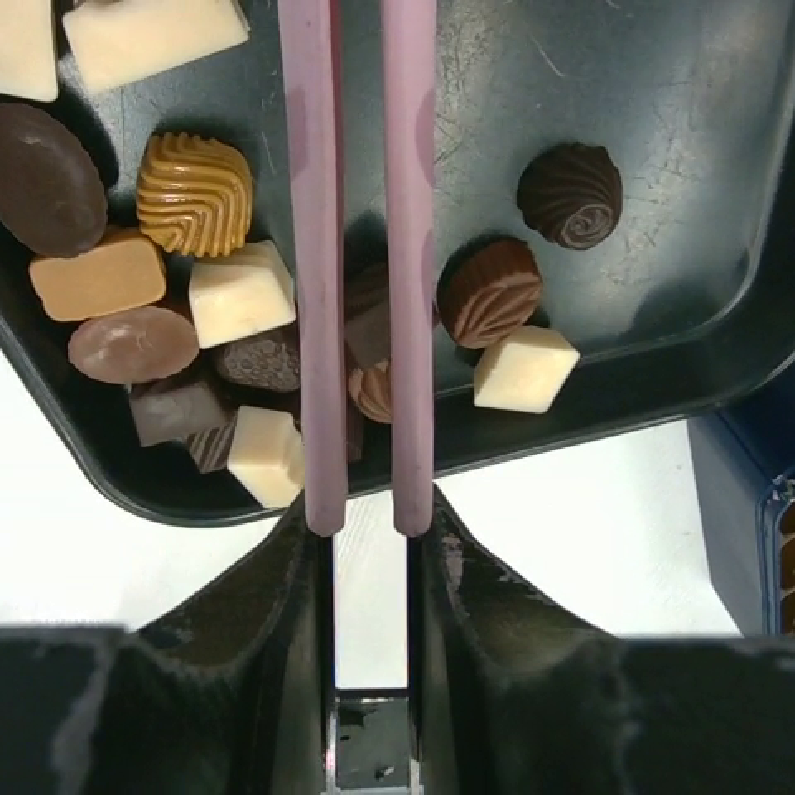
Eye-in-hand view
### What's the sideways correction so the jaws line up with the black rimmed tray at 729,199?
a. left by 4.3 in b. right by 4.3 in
b. right by 4.3 in

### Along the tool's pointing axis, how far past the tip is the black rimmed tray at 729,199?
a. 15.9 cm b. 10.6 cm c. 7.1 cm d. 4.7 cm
b. 10.6 cm

